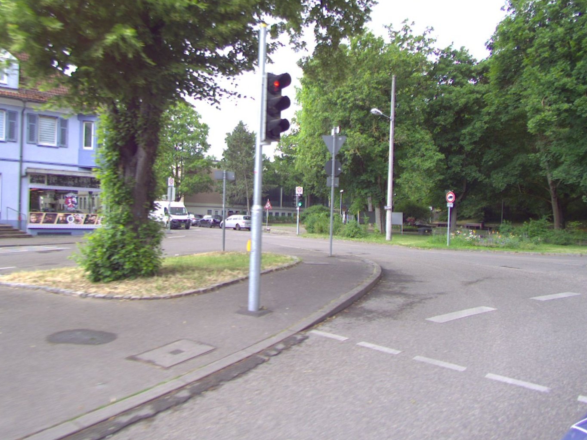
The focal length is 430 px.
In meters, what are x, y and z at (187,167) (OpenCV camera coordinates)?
(-15.42, -7.28, 60.84)

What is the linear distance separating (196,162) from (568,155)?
151ft

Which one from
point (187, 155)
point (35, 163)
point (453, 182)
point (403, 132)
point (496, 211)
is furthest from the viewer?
point (496, 211)

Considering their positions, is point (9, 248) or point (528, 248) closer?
point (9, 248)

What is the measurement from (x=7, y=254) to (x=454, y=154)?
31.2 meters

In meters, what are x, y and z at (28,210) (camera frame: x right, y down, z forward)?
(-14.46, -0.47, 21.82)

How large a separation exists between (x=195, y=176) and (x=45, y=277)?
5410 centimetres

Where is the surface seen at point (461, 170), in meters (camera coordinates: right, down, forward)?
(12.69, -3.70, 34.44)

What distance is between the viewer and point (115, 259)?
773 cm

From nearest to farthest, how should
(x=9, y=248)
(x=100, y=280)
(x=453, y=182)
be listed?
(x=100, y=280) → (x=9, y=248) → (x=453, y=182)

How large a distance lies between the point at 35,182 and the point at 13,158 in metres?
1.64

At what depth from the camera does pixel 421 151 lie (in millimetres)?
32944

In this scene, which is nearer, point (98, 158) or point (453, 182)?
point (98, 158)

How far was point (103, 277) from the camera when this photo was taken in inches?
304

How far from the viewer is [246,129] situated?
5595 centimetres

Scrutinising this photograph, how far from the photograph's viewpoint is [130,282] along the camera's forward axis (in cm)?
760

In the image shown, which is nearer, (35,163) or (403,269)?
(403,269)

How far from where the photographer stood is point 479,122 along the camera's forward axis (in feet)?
101

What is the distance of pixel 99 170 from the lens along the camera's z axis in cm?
800

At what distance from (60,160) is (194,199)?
48057 mm

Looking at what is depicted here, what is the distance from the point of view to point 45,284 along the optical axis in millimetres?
7456

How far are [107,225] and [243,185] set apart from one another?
45529 mm

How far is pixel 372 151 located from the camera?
3098cm
